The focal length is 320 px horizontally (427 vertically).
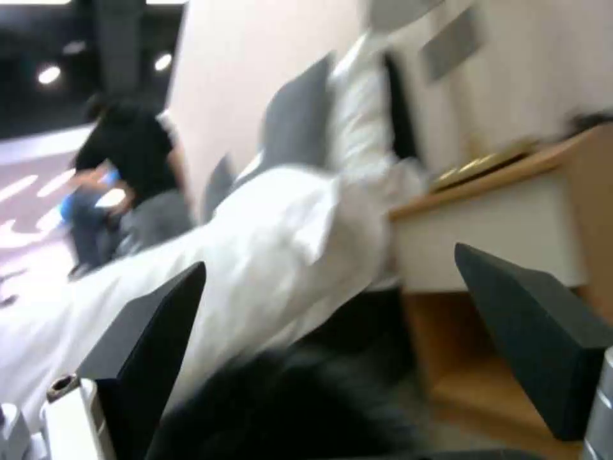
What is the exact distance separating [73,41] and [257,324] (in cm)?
386.3

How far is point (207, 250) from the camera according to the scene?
64.7cm

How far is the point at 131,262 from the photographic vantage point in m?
0.60

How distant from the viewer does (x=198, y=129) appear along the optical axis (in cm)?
269.9

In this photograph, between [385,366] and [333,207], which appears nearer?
[333,207]

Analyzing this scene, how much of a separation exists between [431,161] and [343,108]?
1.048ft

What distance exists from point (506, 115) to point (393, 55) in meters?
0.39

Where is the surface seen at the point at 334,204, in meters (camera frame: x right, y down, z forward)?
(0.054, -0.033, 0.609)

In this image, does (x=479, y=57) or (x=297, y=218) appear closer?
(x=297, y=218)

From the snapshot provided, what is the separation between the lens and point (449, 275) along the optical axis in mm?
681

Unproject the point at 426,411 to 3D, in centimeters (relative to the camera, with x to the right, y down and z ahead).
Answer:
(32.9, 38.1, 86.1)

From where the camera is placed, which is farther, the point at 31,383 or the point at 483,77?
the point at 483,77

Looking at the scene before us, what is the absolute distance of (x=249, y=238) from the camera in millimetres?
684

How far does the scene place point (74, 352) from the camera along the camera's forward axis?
0.50m

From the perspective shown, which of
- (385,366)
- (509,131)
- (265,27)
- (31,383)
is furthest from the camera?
(265,27)

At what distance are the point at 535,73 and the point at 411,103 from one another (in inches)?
14.18

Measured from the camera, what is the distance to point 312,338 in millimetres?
737

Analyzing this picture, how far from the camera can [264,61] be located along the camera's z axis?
1.69m

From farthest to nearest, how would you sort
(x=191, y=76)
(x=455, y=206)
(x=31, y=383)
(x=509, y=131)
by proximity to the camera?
(x=191, y=76) > (x=509, y=131) > (x=455, y=206) > (x=31, y=383)

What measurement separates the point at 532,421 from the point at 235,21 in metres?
1.91

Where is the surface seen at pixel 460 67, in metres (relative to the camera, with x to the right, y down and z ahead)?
(0.443, -0.343, 0.899)

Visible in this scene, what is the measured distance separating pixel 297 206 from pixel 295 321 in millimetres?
187

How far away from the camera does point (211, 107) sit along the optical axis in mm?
2393
